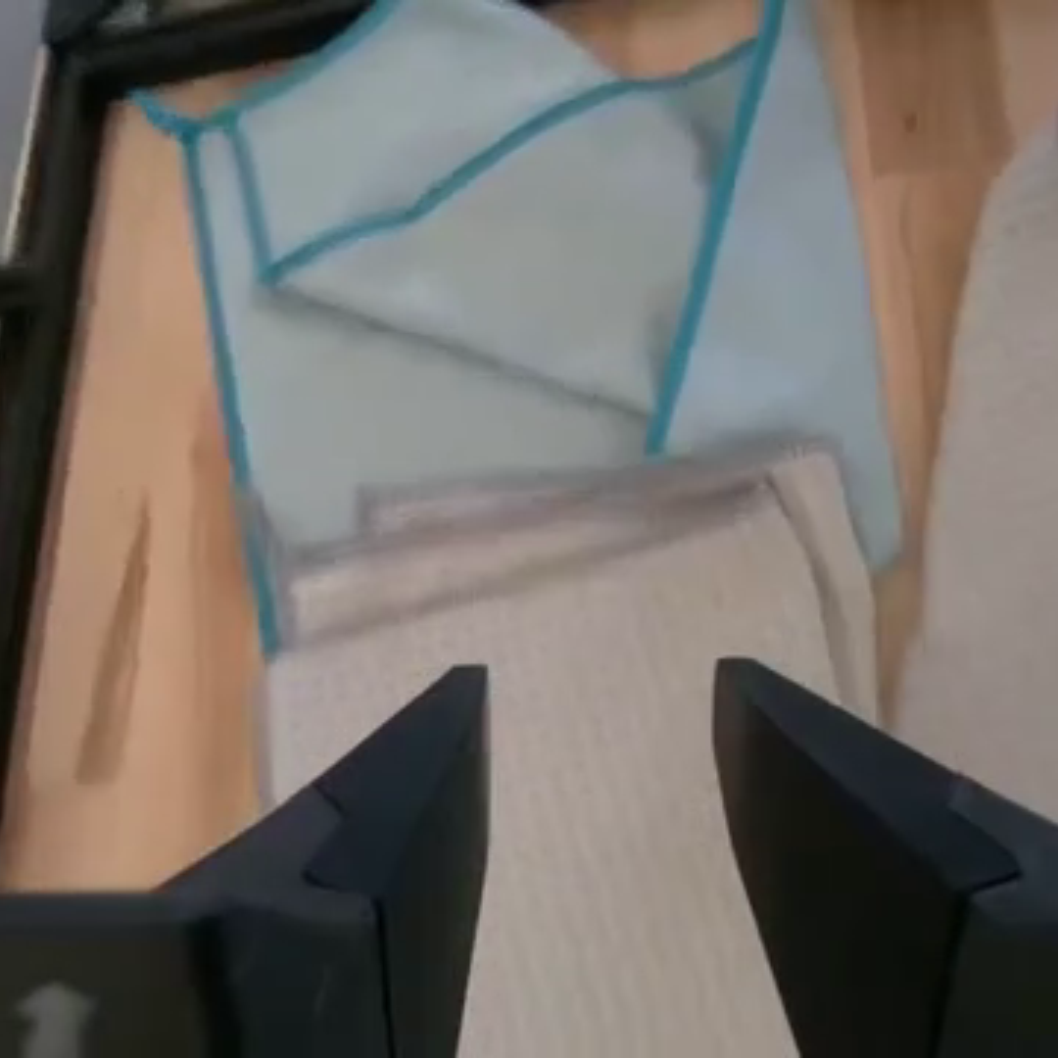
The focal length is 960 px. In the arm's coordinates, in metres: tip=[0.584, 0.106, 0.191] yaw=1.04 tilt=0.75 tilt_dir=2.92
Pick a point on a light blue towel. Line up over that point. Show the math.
Light blue towel: at (501, 265)
Where the gripper would land: (725, 816)
Gap right in the picture: about -0.062 m
Gap up in the picture: about 0.192 m
Picture right, in the arm's axes = (cos(yaw), sin(yaw)) = (cos(1.04), sin(1.04)) = (0.506, 0.862)
Picture up, in the arm's axes = (-sin(yaw), cos(yaw)) = (-0.862, 0.506)
Move = gap right * picture right + gap up * picture up = -0.062 * (0.506, 0.862) + 0.192 * (-0.862, 0.506) = (-0.197, 0.044) m
New position = tip + move = (0.584, 0.106) + (-0.197, 0.044) = (0.387, 0.150) m
Distance to move = sqrt((-0.197)^2 + 0.044^2) = 0.202 m
Lined up to begin with (within 0.02 m)? 0.202 >= 0.02, so no
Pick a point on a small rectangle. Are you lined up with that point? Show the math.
Small rectangle: at (559, 677)
Where the gripper would land: (725, 816)
Gap right in the picture: about -0.048 m
Gap up in the picture: about 0.044 m
Picture right, in the arm's axes = (cos(yaw), sin(yaw)) = (cos(1.04), sin(1.04)) = (0.506, 0.862)
Picture up, in the arm's axes = (-sin(yaw), cos(yaw)) = (-0.862, 0.506)
Move = gap right * picture right + gap up * picture up = -0.048 * (0.506, 0.862) + 0.044 * (-0.862, 0.506) = (-0.062, -0.019) m
New position = tip + move = (0.584, 0.106) + (-0.062, -0.019) = (0.522, 0.087) m
Distance to move = sqrt((-0.062)^2 + (-0.019)^2) = 0.065 m
Lined up (within 0.02 m)? 0.065 >= 0.02, so no
